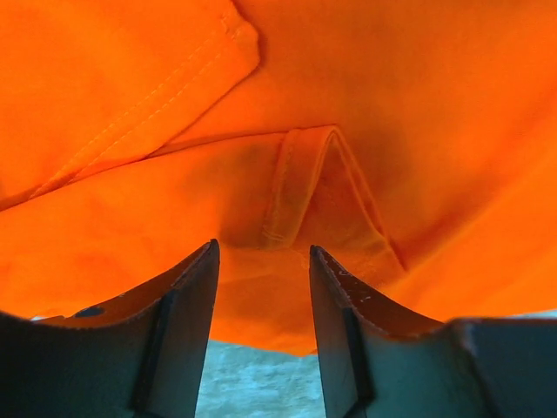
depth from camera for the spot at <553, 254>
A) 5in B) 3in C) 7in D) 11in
C) 7in

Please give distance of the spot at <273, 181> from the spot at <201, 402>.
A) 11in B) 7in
B) 7in

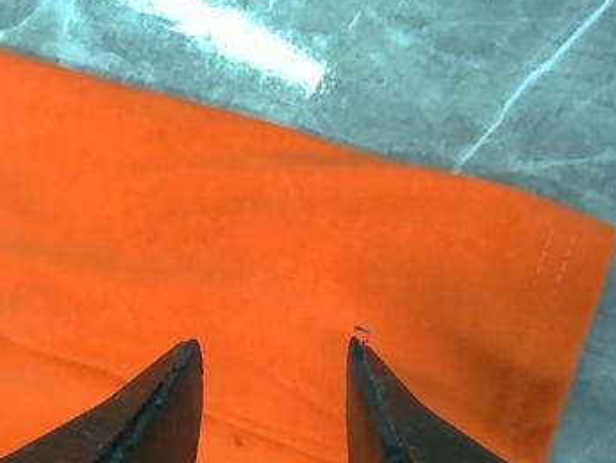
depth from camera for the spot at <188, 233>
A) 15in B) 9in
B) 9in

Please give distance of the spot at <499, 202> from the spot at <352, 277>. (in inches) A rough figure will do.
2in

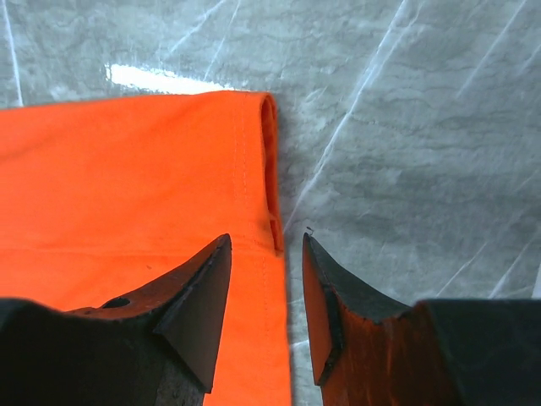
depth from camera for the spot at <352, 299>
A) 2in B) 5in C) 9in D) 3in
D) 3in

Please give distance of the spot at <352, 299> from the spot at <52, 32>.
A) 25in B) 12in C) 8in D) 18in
C) 8in

